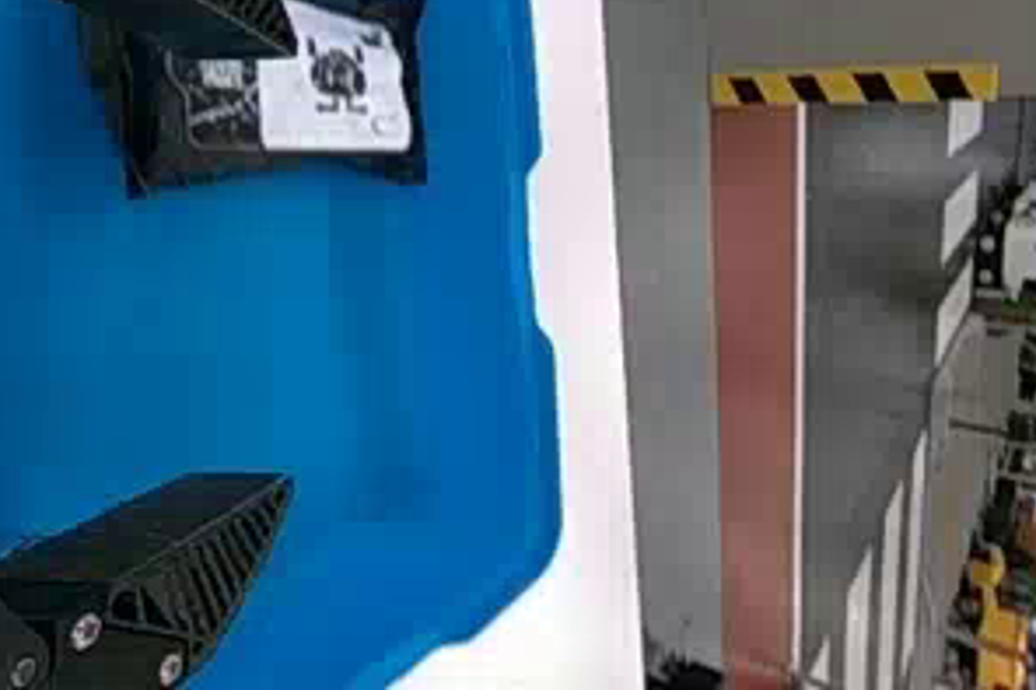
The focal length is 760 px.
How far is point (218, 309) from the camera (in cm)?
30.4
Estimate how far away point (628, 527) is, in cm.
61.2
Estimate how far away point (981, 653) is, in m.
7.696
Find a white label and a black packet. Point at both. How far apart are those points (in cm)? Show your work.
White label: pixel (334, 99), depth ≈ 28.9 cm
Black packet: pixel (218, 120), depth ≈ 26.1 cm
Offset across the image ≈ 3.4 cm
Depth offset = 28.9 - 26.1 = 2.8 cm
Distance = √(offset across the image² + depth offset²) = √(3.4² + 2.8²) = 4.4 cm
